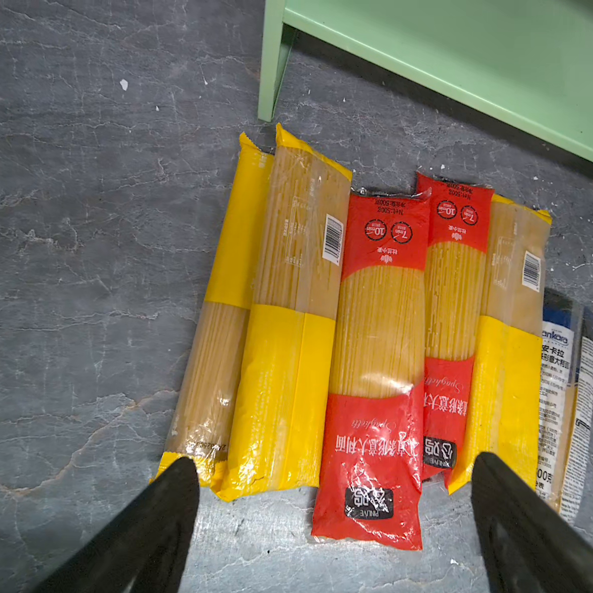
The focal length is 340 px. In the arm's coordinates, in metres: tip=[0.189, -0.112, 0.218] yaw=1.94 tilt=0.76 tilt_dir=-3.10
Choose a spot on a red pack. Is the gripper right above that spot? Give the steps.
Red pack: at (369, 494)
Spot straight below the gripper: (272, 420)
Error right in the picture ≈ 0.078 m
Error up in the picture ≈ -0.054 m
Picture right, in the arm's axes = (cos(yaw), sin(yaw)) = (cos(1.94), sin(1.94)) = (-0.361, 0.933)
Picture up, in the arm's axes = (-sin(yaw), cos(yaw)) = (-0.933, -0.361)
Move = error right * picture right + error up * picture up = 0.078 * (-0.361, 0.933) + (-0.054) * (-0.933, -0.361) = (0.022, 0.092) m
New position = tip + move = (0.189, -0.112) + (0.022, 0.092) = (0.211, -0.020) m
Length of the move = sqrt(0.022^2 + 0.092^2) = 0.095 m
Lined up (within 0.02 m)? 0.095 >= 0.02, so no
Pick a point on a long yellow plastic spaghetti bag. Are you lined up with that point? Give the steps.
Long yellow plastic spaghetti bag: at (282, 393)
Spot straight below the gripper: (272, 420)
Error right in the picture ≈ 0.006 m
Error up in the picture ≈ 0.018 m
Picture right, in the arm's axes = (cos(yaw), sin(yaw)) = (cos(1.94), sin(1.94)) = (-0.361, 0.933)
Picture up, in the arm's axes = (-sin(yaw), cos(yaw)) = (-0.933, -0.361)
Move = error right * picture right + error up * picture up = 0.006 * (-0.361, 0.933) + 0.018 * (-0.933, -0.361) = (-0.019, -0.001) m
New position = tip + move = (0.189, -0.112) + (-0.019, -0.001) = (0.170, -0.113) m
Length of the move = sqrt((-0.019)^2 + (-0.001)^2) = 0.019 m
Lined up (within 0.02 m)? 0.019 < 0.02, so yes
